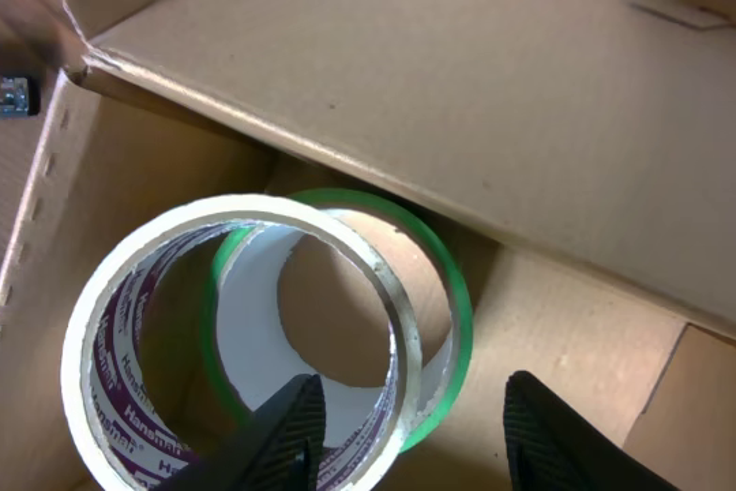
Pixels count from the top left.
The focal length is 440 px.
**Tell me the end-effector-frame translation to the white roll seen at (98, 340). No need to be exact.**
3 inches left, 0 inches up and 1 inch forward.

